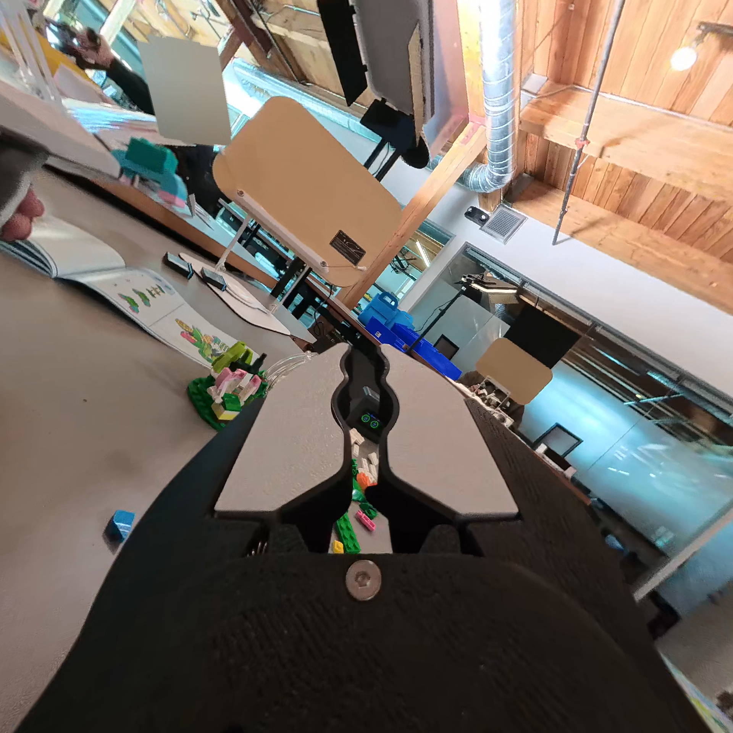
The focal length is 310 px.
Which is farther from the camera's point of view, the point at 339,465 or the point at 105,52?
the point at 105,52

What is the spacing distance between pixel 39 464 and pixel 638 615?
0.719 ft

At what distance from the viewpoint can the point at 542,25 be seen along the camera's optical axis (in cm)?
243.0

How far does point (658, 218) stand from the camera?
310.8 centimetres

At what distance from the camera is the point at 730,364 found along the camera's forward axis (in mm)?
2901

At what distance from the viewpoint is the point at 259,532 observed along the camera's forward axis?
0.061 meters

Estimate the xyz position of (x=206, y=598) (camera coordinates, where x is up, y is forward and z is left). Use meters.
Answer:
(-0.036, 0.048, 0.025)

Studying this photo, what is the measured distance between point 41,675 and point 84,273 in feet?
1.071

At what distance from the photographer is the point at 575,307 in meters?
3.486

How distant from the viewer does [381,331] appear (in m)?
2.112

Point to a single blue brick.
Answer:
(120,523)

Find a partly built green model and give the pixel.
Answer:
[226,390]

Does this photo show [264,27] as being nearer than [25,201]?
No

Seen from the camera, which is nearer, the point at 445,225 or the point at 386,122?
the point at 386,122

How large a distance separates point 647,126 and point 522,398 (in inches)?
98.83

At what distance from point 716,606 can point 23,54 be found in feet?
19.318

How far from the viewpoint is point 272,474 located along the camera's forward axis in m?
0.072

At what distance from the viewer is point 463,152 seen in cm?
294.1

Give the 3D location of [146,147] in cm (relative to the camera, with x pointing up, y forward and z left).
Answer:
(9.5, 13.4, 9.6)
